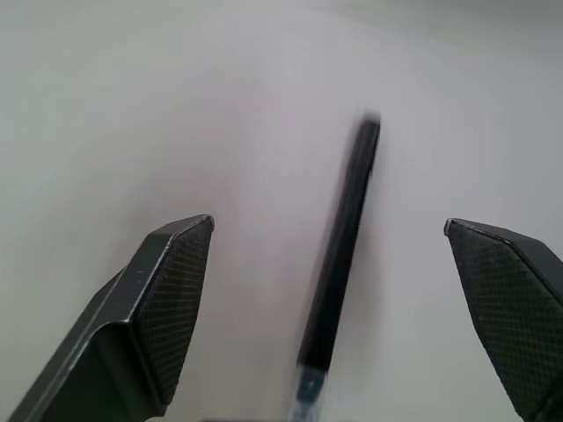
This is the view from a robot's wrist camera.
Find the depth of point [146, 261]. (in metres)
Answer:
Roughly 0.068 metres from the viewpoint.
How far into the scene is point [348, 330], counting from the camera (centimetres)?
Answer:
About 13.0 centimetres from the camera.
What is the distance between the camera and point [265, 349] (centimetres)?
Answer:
Depth: 12.1 centimetres.
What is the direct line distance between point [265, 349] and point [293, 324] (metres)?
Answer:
0.014 metres or so.
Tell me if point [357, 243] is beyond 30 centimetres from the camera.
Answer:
No.
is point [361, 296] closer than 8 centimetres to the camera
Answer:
No.
